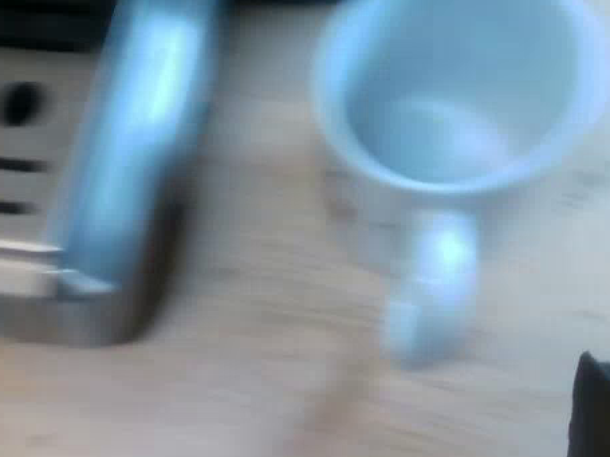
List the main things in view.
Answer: pale mug, metallic slotted object, light tabletop
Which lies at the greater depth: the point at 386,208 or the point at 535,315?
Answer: the point at 535,315
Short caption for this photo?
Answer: Blurry close-up of a pale mug
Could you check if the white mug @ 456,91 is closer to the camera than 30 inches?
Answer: yes
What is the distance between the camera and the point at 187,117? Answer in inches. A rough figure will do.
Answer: 13 inches
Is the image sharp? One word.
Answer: No
